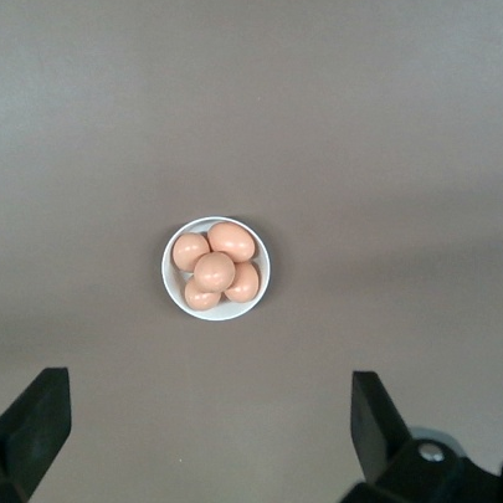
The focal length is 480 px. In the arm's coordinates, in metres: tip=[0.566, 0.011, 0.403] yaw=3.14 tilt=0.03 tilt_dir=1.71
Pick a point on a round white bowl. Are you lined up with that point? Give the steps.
Round white bowl: pixel (175, 278)
Going straight down, the gripper lands at: (232, 206)
Gap right in the image: about -0.064 m
Gap up in the image: about -0.075 m
Image right, in the arm's axes = (cos(yaw), sin(yaw)) = (cos(3.14), sin(3.14)) = (-1.000, 0.002)
Image up, in the arm's axes = (-sin(yaw), cos(yaw)) = (-0.002, -1.000)
Move = gap right * image right + gap up * image up = -0.064 * (-1.000, 0.002) + (-0.075) * (-0.002, -1.000) = (0.064, 0.075) m
Goal = tip + move = (0.566, 0.011) + (0.064, 0.075) = (0.630, 0.086) m
Length of the move = sqrt(0.064^2 + 0.075^2) = 0.099 m
Lined up (within 0.02 m)? 0.099 >= 0.02, so no
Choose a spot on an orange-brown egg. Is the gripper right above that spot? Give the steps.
Orange-brown egg: pixel (245, 286)
Going straight down, the gripper lands at: (232, 206)
Gap right in the image: about 0.013 m
Gap up in the image: about -0.077 m
Image right, in the arm's axes = (cos(yaw), sin(yaw)) = (cos(3.14), sin(3.14)) = (-1.000, 0.002)
Image up, in the arm's axes = (-sin(yaw), cos(yaw)) = (-0.002, -1.000)
Move = gap right * image right + gap up * image up = 0.013 * (-1.000, 0.002) + (-0.077) * (-0.002, -1.000) = (-0.013, 0.077) m
Goal = tip + move = (0.566, 0.011) + (-0.013, 0.077) = (0.553, 0.088) m
Length of the move = sqrt((-0.013)^2 + 0.077^2) = 0.078 m
Lined up (within 0.02 m)? 0.078 >= 0.02, so no
